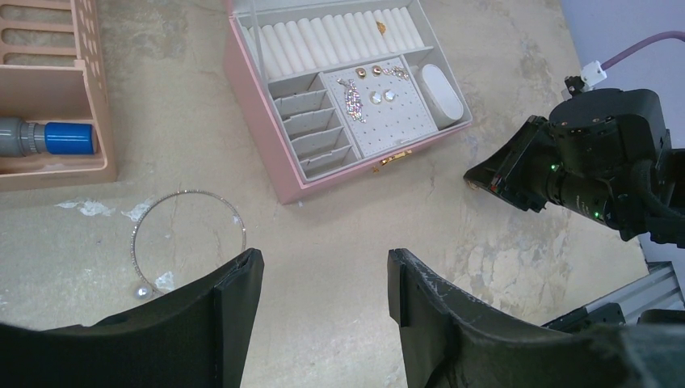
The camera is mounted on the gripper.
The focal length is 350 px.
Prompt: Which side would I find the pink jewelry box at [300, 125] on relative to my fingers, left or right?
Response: left

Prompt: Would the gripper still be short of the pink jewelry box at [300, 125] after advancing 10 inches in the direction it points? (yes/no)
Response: no

